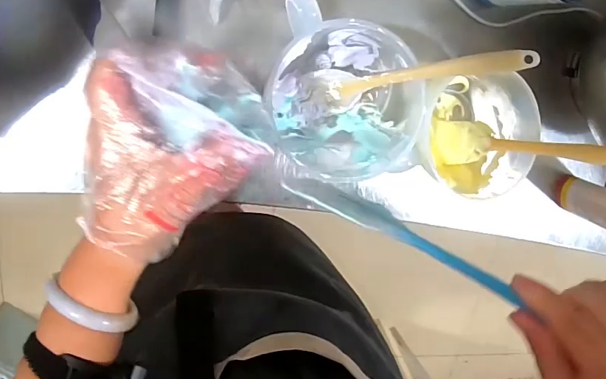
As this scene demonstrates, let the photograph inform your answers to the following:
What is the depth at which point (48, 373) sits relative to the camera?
0.233m

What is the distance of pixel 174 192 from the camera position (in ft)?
0.764

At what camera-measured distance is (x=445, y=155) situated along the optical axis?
41.7 cm

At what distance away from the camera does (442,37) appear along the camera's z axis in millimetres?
416

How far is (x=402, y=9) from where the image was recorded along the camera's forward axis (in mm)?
402

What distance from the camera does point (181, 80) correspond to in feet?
0.769

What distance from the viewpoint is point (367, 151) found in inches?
15.08

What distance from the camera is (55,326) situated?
0.803ft
